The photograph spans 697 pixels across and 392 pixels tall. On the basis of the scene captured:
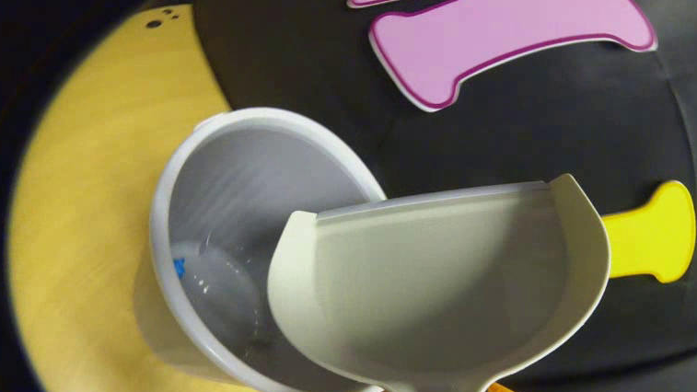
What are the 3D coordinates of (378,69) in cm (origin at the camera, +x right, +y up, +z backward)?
(2.6, 19.7, -37.0)

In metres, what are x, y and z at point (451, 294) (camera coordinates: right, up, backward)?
(0.054, -0.060, -0.142)

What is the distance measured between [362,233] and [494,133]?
244 mm

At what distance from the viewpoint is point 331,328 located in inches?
6.06

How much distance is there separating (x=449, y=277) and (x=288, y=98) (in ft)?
1.38

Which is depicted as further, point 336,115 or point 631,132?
point 336,115

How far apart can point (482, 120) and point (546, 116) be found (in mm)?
78

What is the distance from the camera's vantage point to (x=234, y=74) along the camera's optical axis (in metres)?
0.50

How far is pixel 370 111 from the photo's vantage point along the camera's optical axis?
0.40m

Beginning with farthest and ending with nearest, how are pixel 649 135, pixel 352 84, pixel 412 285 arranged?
pixel 352 84 > pixel 649 135 > pixel 412 285

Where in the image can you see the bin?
[222,240]

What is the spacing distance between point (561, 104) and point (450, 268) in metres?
0.28

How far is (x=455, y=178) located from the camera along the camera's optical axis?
368mm

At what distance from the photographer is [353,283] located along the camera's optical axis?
167mm

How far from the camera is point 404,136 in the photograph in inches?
15.17

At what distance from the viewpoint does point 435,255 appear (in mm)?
159

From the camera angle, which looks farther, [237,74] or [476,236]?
[237,74]

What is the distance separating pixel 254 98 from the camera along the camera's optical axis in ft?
1.62
